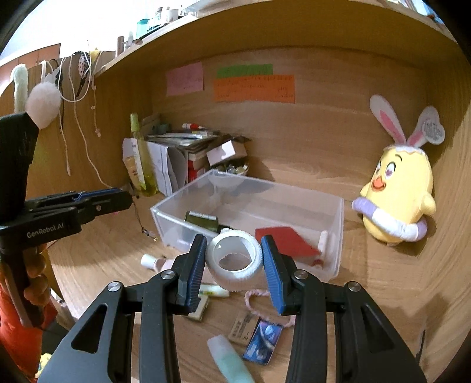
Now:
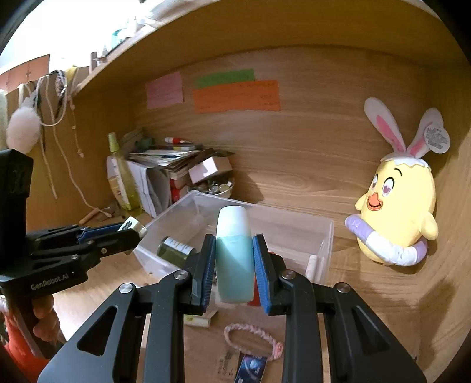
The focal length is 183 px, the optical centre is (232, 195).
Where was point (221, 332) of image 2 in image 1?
[242, 298]
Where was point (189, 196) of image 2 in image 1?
[206, 176]
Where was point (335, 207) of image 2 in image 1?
[342, 193]
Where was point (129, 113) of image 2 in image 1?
[146, 99]
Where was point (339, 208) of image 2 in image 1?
[346, 194]
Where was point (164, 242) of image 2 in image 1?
[189, 213]
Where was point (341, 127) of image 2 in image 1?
[349, 120]
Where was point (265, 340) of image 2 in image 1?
hidden
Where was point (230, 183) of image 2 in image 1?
[245, 166]
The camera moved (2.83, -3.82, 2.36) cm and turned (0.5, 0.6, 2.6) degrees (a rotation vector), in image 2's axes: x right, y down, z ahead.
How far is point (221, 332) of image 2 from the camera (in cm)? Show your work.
In image 1: (242, 298)
Lens distortion: too large to triangulate
Depth by eye ≈ 18.0 cm
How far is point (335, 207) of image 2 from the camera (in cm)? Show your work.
In image 1: (342, 193)
Lens distortion: too large to triangulate
Depth by eye ≈ 35.7 cm
